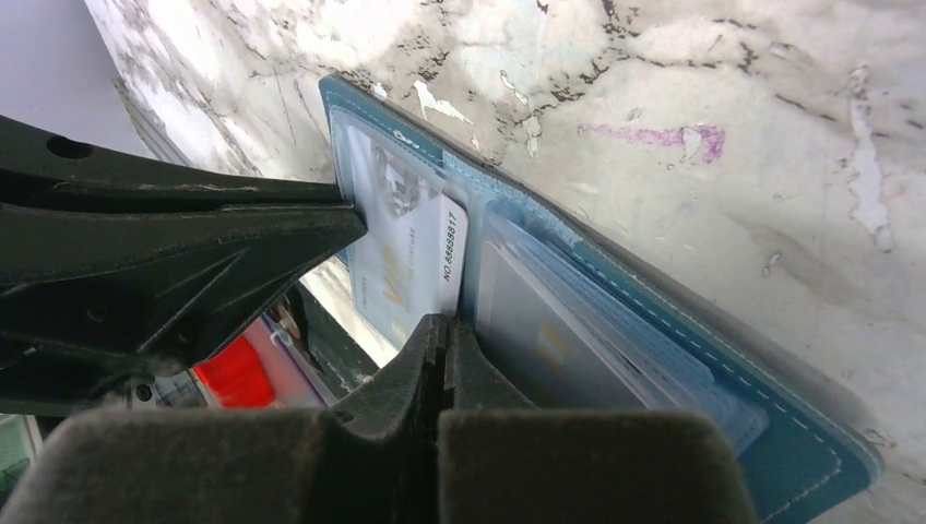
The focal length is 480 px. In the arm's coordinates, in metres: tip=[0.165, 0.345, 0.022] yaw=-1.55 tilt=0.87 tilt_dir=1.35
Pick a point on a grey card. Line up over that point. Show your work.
Grey card: pixel (546, 338)
Where the gripper would land: (468, 312)
Offset right in the picture: about 0.035 m
Offset up in the picture: about 0.021 m, after correcting for the viewing angle (in raw pixels, the point is below the landing spot)
Picture right, in the arm's axes = (cos(yaw), sin(yaw)) = (cos(-1.55), sin(-1.55)) = (0.021, -1.000)
Picture up, in the arm's axes = (-sin(yaw), cos(yaw)) = (1.000, 0.021)
Move = offset right * picture right + offset up * picture up = 0.035 * (0.021, -1.000) + 0.021 * (1.000, 0.021) = (0.022, -0.035) m
New position = tip + move = (0.165, 0.345) + (0.022, -0.035) = (0.187, 0.310) m
Length of the move = sqrt(0.022^2 + (-0.035)^2) = 0.041 m
Already lined up (within 0.02 m)? 0.041 >= 0.02, so no
